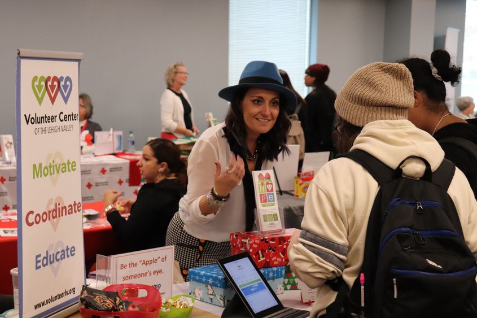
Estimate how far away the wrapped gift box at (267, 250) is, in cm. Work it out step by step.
Opposite edges: (231, 234), (297, 229)
Physical size: about 24.3 cm
Size in the image = sqrt((297 - 231)^2 + (234 - 229)^2) = 66 px
Focal length: about 530 px
Depth = focal length * physical size / size in the image = 530 * 24.3 / 66 = 195.1 cm
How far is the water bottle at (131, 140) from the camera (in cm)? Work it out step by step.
Opposite edges: (131, 130), (131, 152)
Physical size: about 27.6 cm
Size in the image = 152 - 130 = 22 px
Depth = focal length * physical size / size in the image = 530 * 27.6 / 22 = 664.9 cm
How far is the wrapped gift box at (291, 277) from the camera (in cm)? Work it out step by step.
Opposite edges: (288, 265), (290, 290)
Physical size: about 9.3 cm
Size in the image = sqrt((290 - 288)^2 + (290 - 265)^2) = 25 px
Depth = focal length * physical size / size in the image = 530 * 9.3 / 25 = 197.2 cm
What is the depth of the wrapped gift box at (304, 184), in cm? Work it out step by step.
Opposite edges: (311, 170), (299, 197)
Physical size: about 22.1 cm
Size in the image = sqrt((311 - 299)^2 + (197 - 170)^2) = 30 px
Depth = focal length * physical size / size in the image = 530 * 22.1 / 30 = 390.4 cm
